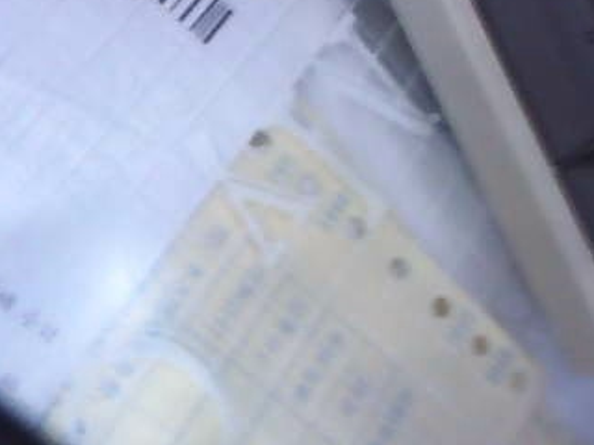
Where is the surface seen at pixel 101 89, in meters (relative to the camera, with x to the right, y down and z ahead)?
(-0.034, -0.023, 0.148)

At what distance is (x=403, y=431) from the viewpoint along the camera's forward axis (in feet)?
0.538

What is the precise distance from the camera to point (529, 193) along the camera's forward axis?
0.533 feet

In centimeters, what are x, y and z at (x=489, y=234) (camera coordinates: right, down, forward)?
(4.2, 0.3, 18.3)

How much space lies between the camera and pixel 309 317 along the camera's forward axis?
6.23 inches

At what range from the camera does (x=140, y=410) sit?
14.0cm

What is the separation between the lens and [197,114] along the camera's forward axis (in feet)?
0.510

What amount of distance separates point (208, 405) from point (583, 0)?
0.101 metres

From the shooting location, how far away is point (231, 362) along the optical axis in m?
0.149

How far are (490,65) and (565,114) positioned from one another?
0.054 feet

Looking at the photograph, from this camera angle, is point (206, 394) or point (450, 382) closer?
point (206, 394)

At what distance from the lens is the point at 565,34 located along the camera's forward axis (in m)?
0.159

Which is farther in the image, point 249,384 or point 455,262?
point 455,262

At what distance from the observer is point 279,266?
0.517ft

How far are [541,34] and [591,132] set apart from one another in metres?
0.020

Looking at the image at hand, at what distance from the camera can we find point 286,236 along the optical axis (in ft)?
0.522

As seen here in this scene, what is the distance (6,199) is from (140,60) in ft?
0.115

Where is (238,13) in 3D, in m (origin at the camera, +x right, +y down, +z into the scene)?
(-0.011, -0.040, 0.164)

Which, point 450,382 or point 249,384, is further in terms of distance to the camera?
point 450,382

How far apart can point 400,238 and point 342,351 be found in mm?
27
